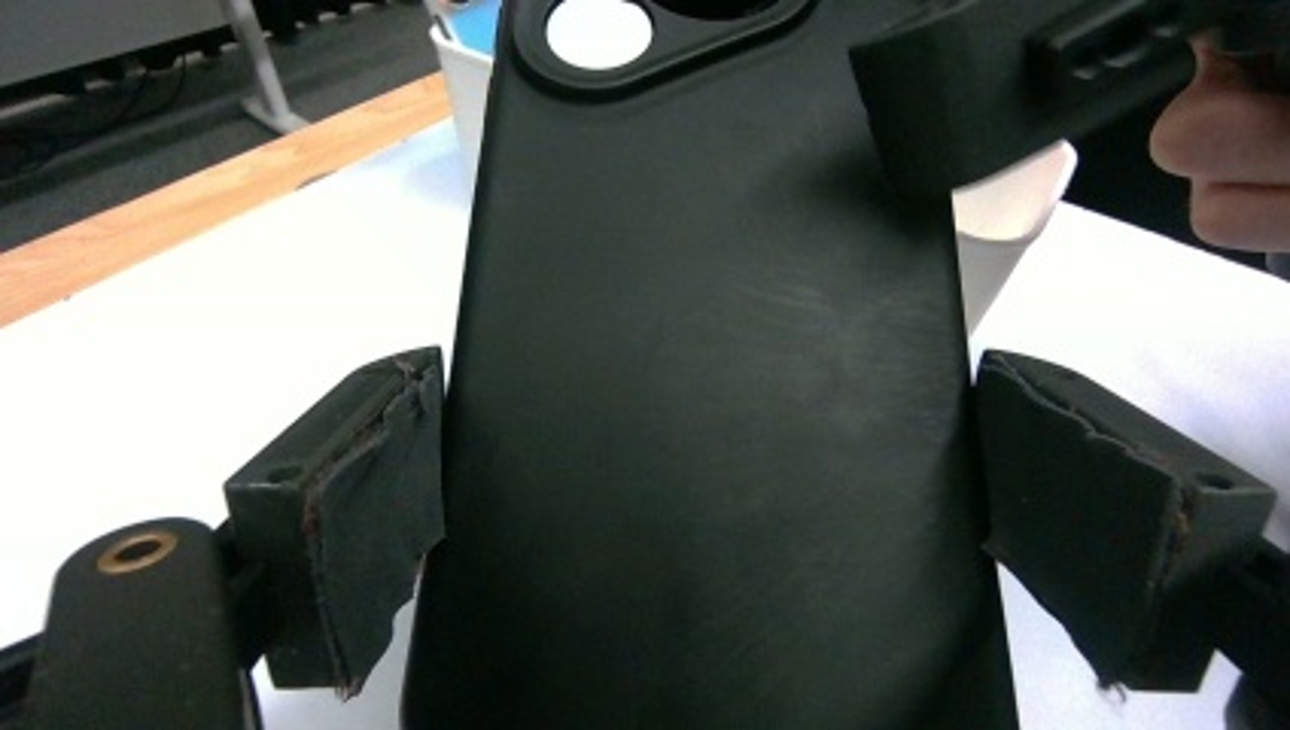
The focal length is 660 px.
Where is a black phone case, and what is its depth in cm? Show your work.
Location: (710, 567)
Endpoints: (454, 364), (965, 364)
Span in pixels = 965 - 454 = 511 px
Real span ≈ 6.9 cm
Distance from the camera = focal length * real span / span in pixels = 660 * 6.9 / 511 = 8.9 cm
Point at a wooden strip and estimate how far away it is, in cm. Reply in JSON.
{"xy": [86, 250], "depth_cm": 36.6}
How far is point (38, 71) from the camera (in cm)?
127.8
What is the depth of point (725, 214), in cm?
9.5
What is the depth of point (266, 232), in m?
0.353
